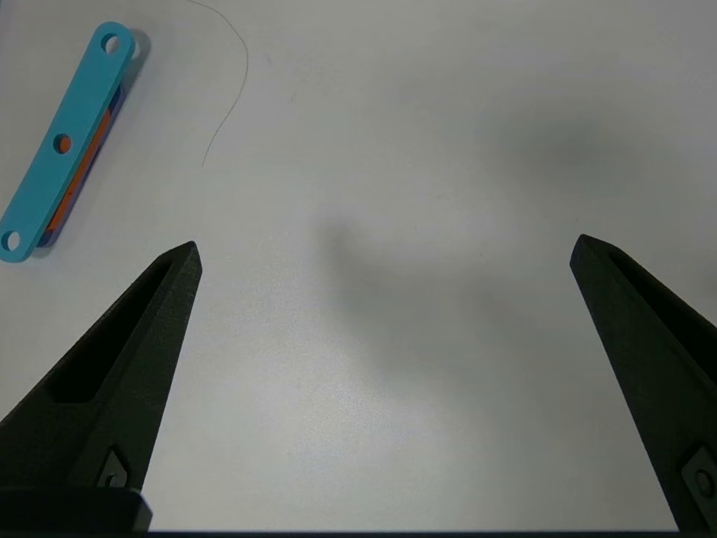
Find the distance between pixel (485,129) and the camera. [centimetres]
Around 20.3cm.

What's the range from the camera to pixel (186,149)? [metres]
Around 0.221m.

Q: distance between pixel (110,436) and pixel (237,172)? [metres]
Around 0.157m.

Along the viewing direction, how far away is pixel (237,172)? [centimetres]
Around 21.7cm.

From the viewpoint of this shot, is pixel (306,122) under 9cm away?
No.

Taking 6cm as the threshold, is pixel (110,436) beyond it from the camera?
Yes.

